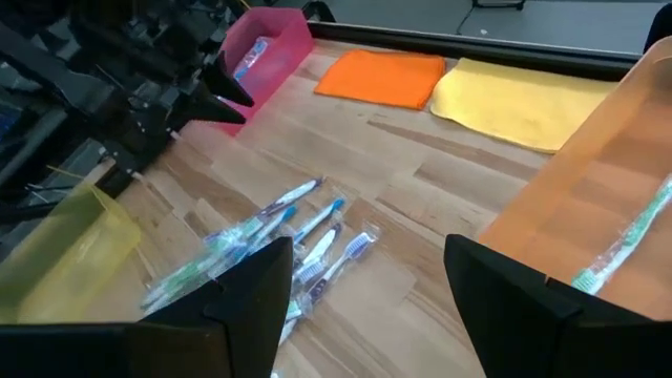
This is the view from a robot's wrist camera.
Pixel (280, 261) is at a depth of 8.8 cm.
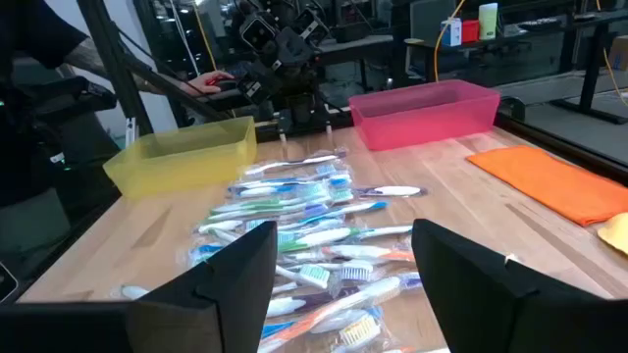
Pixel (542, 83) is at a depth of 370.0 cm.
